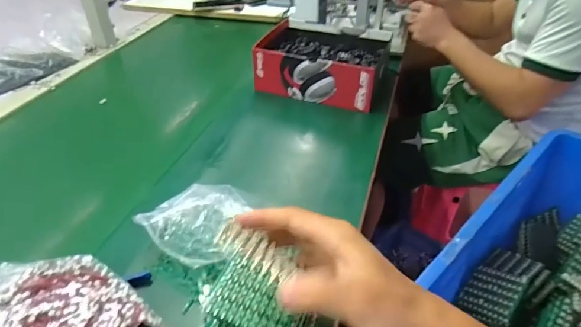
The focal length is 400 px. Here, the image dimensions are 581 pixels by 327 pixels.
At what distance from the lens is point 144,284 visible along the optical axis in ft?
1.500

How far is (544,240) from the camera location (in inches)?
33.74

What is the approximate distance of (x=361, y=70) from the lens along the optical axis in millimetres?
716

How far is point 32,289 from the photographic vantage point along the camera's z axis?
1.157 feet

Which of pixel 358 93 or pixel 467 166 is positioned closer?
pixel 358 93

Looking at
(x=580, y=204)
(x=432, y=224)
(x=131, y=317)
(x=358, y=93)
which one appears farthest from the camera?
(x=432, y=224)

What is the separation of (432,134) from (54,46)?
36.76 inches

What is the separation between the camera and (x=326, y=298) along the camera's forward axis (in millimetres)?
239

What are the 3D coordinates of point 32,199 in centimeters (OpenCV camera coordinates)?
(-50.6, 7.1, 77.9)

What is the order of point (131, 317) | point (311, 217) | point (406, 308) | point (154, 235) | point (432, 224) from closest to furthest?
point (406, 308) → point (311, 217) → point (131, 317) → point (154, 235) → point (432, 224)

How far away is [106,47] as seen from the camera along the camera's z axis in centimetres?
100.1

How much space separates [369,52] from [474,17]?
20.30 inches

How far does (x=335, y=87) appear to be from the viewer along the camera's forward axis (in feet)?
2.481

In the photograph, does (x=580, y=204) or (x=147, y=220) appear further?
(x=580, y=204)

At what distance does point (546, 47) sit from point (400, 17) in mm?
355

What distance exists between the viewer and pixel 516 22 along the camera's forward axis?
96.2 cm

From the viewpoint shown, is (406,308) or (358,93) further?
(358,93)

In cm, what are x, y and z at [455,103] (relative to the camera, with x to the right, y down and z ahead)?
(44.1, -16.0, 105.9)

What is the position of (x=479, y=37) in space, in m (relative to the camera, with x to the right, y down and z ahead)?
(0.556, -0.370, 1.169)

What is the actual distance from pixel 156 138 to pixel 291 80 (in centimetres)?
39.6

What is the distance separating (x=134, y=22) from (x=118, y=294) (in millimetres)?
1050

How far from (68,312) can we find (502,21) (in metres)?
1.196

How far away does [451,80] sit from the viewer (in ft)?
3.925
